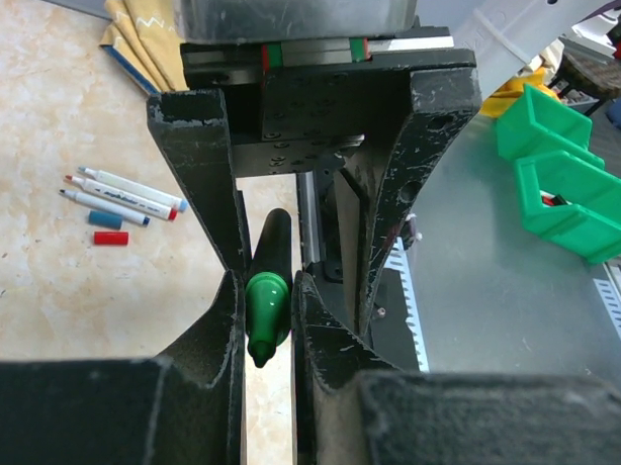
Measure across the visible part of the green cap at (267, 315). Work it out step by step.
Real span ≈ 2.7 cm
Edge pixels: (267, 272), (267, 360)
Span in pixels = 360 − 272 = 88 px
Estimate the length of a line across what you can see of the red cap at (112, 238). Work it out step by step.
Real span ≈ 3.1 cm
Edge pixels: (93, 238), (127, 238)
Span in pixels = 127 − 93 = 34 px
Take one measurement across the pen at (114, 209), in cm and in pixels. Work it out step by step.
Real span ≈ 8.6 cm
Edge pixels: (61, 190), (147, 221)
Span in pixels = √((147 − 61)² + (221 − 190)²) = 91 px
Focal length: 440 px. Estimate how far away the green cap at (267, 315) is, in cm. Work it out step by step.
Distance = focal length × real span / span in pixels = 440 × 2.7 / 88 = 13.5 cm
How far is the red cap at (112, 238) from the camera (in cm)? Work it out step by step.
Distance = focal length × real span / span in pixels = 440 × 3.1 / 34 = 40.1 cm
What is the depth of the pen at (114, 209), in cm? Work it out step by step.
Distance = focal length × real span / span in pixels = 440 × 8.6 / 91 = 41.6 cm
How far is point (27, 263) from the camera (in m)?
0.374
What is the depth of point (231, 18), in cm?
11.0
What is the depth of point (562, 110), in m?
0.740
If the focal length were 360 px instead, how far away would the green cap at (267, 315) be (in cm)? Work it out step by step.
Distance = focal length × real span / span in pixels = 360 × 2.7 / 88 = 11.0 cm
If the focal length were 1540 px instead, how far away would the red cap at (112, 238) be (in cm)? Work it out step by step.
Distance = focal length × real span / span in pixels = 1540 × 3.1 / 34 = 140.4 cm
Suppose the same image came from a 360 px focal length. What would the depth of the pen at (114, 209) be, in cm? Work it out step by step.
Distance = focal length × real span / span in pixels = 360 × 8.6 / 91 = 34.0 cm
